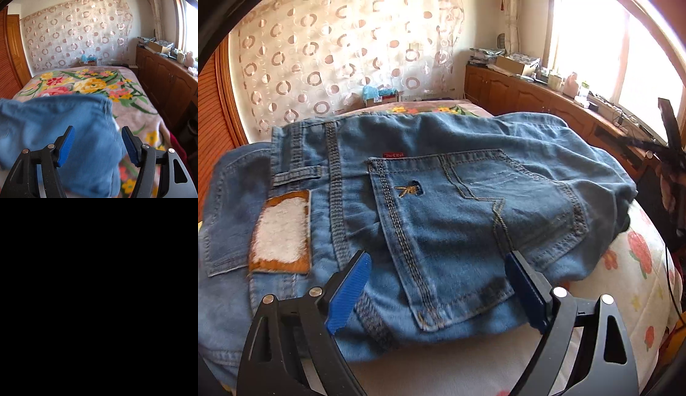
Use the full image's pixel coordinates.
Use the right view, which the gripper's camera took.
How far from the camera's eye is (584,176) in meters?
0.173

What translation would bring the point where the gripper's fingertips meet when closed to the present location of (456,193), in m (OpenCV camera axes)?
(0.015, -0.044, 0.014)

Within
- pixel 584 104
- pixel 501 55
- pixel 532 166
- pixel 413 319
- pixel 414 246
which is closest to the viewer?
pixel 413 319

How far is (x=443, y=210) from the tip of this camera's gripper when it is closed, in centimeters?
3.2

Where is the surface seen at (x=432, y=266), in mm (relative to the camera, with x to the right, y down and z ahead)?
(-3, 36, 109)

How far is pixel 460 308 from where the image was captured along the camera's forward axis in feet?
0.300

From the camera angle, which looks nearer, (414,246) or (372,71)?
(414,246)

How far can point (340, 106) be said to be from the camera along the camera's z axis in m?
1.344

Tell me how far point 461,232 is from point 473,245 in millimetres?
11

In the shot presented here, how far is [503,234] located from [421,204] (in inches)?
2.38

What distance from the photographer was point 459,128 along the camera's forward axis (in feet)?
0.589

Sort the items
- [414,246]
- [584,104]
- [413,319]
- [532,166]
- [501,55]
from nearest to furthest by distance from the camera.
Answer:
[413,319]
[414,246]
[532,166]
[584,104]
[501,55]

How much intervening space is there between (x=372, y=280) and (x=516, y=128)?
0.784 ft

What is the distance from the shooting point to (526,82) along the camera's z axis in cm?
109.1

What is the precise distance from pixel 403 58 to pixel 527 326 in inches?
73.53

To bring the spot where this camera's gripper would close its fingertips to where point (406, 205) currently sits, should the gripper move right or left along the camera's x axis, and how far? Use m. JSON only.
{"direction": "left", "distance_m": 0.022}

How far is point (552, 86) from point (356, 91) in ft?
5.437

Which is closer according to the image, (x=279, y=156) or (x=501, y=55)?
(x=279, y=156)

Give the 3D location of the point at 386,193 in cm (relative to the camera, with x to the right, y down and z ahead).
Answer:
(-3.8, -0.9, 13.8)

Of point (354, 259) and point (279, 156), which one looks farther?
point (279, 156)

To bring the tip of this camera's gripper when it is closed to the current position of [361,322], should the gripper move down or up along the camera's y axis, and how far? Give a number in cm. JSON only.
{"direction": "down", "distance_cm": 2.4}

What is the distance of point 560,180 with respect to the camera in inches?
6.52

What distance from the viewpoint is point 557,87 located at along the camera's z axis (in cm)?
104.7

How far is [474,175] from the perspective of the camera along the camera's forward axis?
0.161 meters

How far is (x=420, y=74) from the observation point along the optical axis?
1447 mm

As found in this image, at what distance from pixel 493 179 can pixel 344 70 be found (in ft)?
5.585

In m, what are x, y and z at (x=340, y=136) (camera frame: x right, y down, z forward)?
(-0.088, -0.063, 0.148)
